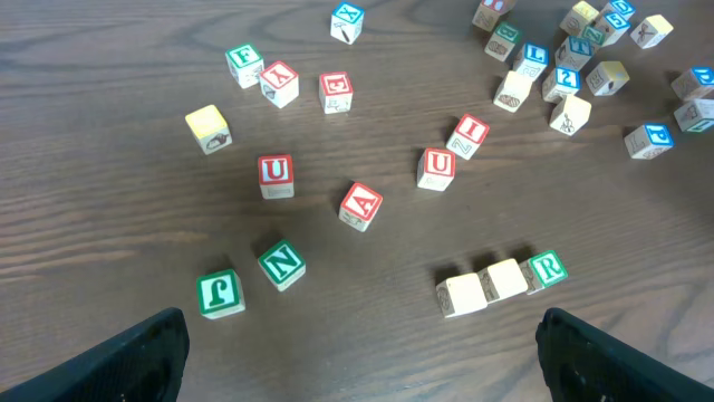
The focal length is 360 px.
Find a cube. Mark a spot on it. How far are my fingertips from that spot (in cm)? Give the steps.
Where the fingertips would meet: pixel (355, 330), depth ≈ 9.5 cm
Cube: pixel (206, 122), depth ≈ 34.1 cm
Forward = object depth - fingertip depth = 34.1 - 9.5 = 24.6 cm
Right of the fingertips ≈ -14.3 cm
Down from the fingertips ≈ -10.9 cm
Total distance = √(forward² + right² + down²) = √(24.6² + (-14.3)² + (-10.9)²) = 30.5 cm
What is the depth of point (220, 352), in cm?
28.9
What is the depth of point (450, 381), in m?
0.303
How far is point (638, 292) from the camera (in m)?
0.363
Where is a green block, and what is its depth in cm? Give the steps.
Pixel: (281, 261)
Edges: (270, 249), (296, 281)
Size in the image = √((296 - 270)² + (281 - 249)²) = 41 px
Physical size ≈ 3.4 cm
Depth = focal length · physical size / size in the image = 360 · 3.4 / 41 = 29.9 cm
